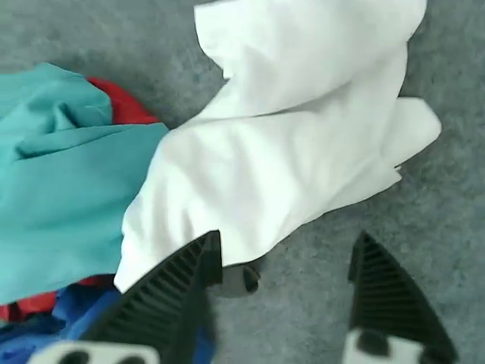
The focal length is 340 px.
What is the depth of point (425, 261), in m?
0.257
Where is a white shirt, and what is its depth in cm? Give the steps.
Position in the image: (295, 145)
Endpoints: (157, 147), (436, 115)
Apparent size = sqrt((436 - 157)^2 + (147 - 115)^2) = 281 px
True size ≈ 18.8 cm
Distance from the camera = focal length * true size / apparent size = 340 * 18.8 / 281 = 22.7 cm
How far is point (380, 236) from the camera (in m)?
0.258
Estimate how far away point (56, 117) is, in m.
0.175
